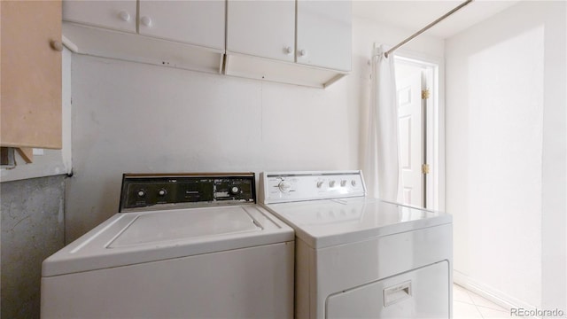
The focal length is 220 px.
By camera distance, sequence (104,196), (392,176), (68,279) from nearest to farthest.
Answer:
(68,279) → (104,196) → (392,176)

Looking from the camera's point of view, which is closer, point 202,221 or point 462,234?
point 202,221

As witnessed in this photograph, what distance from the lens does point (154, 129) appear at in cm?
131

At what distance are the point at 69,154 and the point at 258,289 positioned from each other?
1212 millimetres

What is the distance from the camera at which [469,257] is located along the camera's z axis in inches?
79.5

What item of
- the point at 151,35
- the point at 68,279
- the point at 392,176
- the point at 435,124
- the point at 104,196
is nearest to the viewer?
the point at 68,279

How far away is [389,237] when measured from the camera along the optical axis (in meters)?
0.86

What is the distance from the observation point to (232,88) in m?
1.47

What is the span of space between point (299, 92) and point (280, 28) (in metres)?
0.51

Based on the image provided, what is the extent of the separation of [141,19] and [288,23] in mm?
725

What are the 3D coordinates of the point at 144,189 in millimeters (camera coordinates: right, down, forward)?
(-706, 151, 1116)

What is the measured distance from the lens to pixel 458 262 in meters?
2.11

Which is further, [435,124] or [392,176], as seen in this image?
[435,124]

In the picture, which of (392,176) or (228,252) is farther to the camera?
(392,176)

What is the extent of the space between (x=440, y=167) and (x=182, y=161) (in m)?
2.34

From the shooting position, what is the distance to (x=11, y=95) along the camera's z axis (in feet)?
1.98

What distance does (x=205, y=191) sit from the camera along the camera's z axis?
3.99 feet

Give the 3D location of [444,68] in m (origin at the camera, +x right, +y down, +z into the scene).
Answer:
(1.63, -0.92, 2.22)

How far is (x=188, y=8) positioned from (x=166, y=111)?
571 millimetres

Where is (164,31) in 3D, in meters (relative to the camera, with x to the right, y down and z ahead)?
(-0.56, -0.60, 1.03)

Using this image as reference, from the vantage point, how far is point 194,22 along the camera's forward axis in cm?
107

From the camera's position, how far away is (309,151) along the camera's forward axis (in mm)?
1683

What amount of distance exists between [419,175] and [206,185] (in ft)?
6.92
